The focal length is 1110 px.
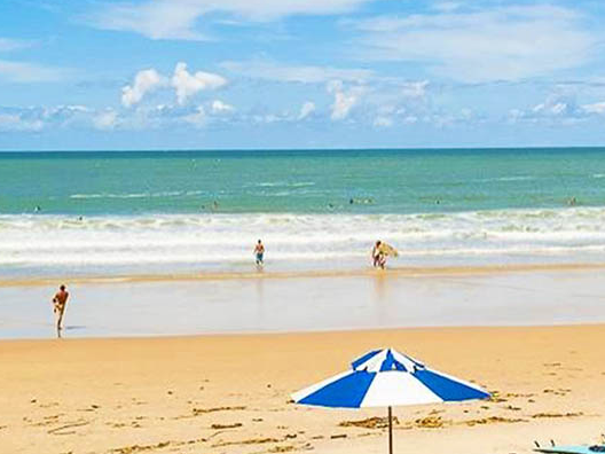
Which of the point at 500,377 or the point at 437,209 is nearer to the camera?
the point at 500,377

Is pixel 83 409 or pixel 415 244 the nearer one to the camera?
pixel 83 409

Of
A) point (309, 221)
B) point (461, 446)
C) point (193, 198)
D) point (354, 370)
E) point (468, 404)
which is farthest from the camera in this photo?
point (193, 198)

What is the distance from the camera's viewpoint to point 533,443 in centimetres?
1436

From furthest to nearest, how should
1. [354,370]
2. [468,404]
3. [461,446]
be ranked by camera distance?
[468,404] → [461,446] → [354,370]

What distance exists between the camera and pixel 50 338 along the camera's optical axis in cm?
2430

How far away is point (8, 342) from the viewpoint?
78.8 feet

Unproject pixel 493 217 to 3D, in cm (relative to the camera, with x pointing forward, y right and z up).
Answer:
(5900, 1023, 51)

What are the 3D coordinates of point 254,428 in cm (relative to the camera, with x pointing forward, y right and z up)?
(1596, -68, -290)

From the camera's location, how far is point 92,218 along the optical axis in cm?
5984

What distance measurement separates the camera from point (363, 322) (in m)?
26.3

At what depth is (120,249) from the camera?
147 ft

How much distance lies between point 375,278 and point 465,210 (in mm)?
31506

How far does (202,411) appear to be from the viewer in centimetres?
1714

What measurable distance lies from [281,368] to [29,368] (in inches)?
186

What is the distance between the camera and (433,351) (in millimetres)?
21872

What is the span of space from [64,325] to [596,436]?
49.3ft

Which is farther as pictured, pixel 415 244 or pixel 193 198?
pixel 193 198

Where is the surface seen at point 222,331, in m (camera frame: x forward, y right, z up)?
(24.93, -1.78, -2.36)

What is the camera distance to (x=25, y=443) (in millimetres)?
15358

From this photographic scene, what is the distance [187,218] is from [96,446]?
145ft

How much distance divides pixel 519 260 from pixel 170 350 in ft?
65.1

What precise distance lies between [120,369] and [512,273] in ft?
59.6
